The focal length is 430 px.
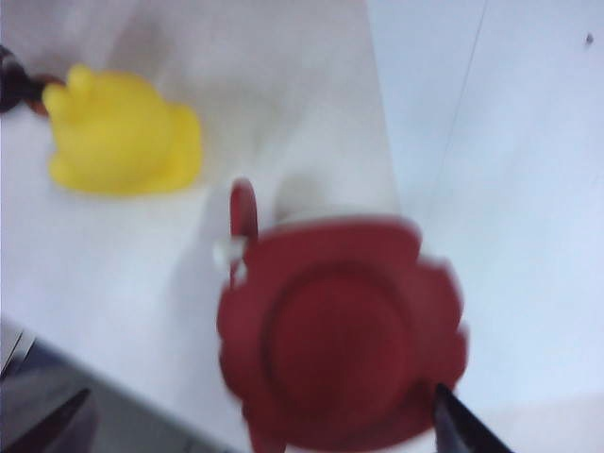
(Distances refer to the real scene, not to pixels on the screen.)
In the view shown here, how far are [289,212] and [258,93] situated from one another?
0.05 metres

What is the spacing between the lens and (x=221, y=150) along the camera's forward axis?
176 mm

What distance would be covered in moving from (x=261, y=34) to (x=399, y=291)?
125mm

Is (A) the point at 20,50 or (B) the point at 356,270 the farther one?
(A) the point at 20,50

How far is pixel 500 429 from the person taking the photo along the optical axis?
0.558 ft

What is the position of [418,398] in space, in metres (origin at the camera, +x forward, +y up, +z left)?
(0.104, -0.042, -0.027)

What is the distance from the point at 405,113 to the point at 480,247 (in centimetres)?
6.1

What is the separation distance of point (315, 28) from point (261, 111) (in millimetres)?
40

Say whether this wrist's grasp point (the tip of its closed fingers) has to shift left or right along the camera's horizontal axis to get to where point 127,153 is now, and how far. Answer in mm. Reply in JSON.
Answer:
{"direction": "left", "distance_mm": 47}

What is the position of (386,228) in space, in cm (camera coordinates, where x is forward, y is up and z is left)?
(11.0, -0.1, -2.0)

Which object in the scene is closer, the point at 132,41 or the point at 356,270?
the point at 356,270

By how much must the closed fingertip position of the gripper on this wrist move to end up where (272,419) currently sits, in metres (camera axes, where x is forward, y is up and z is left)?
(0.012, -0.012, 0.000)

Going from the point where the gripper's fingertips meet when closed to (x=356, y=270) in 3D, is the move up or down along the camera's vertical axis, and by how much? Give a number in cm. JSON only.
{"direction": "up", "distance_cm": 2.6}

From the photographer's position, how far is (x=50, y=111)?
12.0 centimetres

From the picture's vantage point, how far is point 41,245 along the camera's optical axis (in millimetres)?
178

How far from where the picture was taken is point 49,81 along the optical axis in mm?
163

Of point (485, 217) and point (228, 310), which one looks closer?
point (228, 310)

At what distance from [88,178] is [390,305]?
10.5 cm

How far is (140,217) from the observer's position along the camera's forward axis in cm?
17.6

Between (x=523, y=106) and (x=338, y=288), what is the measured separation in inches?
4.76

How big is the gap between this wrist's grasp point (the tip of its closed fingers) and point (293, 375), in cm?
0.9

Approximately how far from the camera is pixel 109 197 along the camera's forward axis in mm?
177

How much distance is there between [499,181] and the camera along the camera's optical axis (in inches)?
6.73

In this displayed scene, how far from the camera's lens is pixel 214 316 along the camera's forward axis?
175mm

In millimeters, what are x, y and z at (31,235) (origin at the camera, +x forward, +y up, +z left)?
(178, -4, 114)
